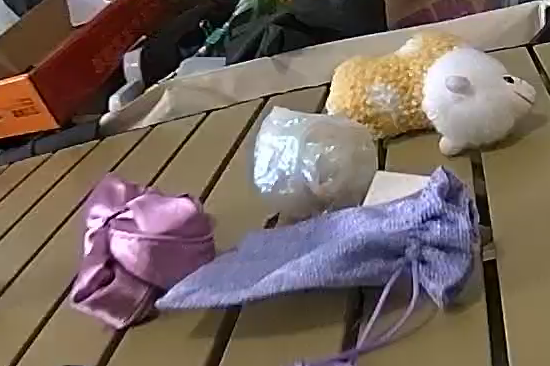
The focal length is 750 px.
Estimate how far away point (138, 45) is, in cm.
89.3
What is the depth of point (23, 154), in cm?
80.9
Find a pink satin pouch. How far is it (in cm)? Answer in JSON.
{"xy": [140, 245], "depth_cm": 35.3}
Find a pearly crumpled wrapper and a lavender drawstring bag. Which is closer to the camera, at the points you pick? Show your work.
Pearly crumpled wrapper: pixel (313, 153), depth ~ 38.6 cm
Lavender drawstring bag: pixel (343, 253), depth ~ 30.4 cm
Comparison: 30.4 < 38.6
Closer to the camera: lavender drawstring bag
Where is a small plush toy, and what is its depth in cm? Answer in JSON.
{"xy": [433, 88], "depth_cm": 45.2}
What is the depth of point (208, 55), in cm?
79.5
